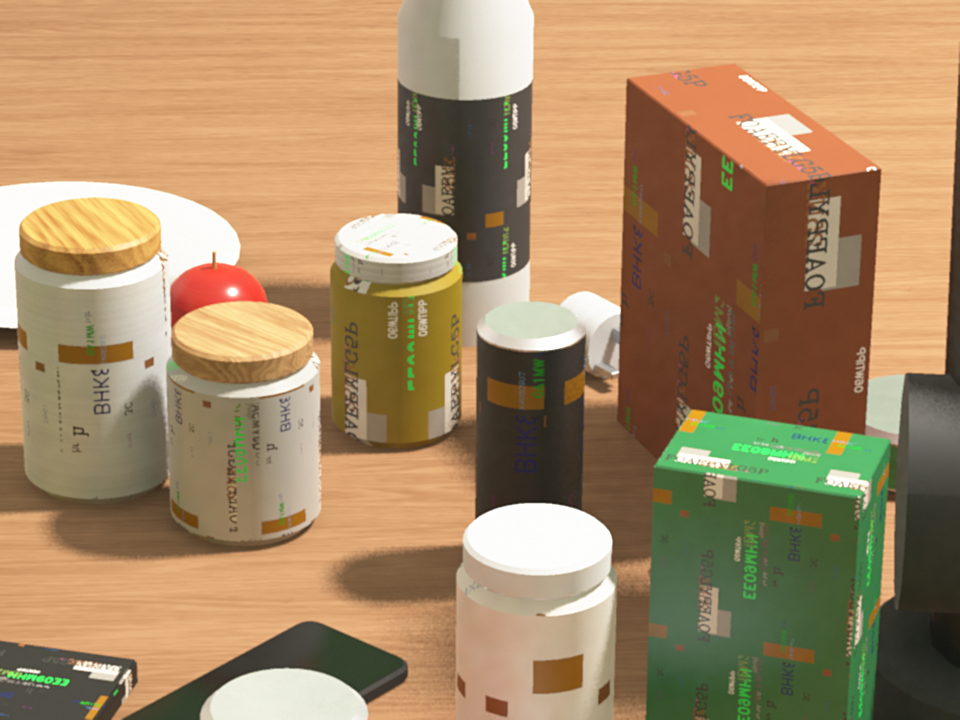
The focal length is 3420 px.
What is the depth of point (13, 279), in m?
2.023
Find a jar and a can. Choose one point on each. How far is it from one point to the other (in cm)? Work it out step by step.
Jar: at (93, 349), depth ≈ 172.6 cm
Can: at (529, 407), depth ≈ 164.7 cm
Gap across the image ≈ 22.1 cm
Depth gap = 172.6 - 164.7 = 7.9 cm
Straight-line distance = sqrt(gap across the image^2 + depth gap^2) = sqrt(22.1^2 + 7.9^2) = 23.5 cm
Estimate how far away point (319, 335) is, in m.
1.964
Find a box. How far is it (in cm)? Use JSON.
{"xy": [741, 259], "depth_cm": 168.3}
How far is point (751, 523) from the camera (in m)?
1.435
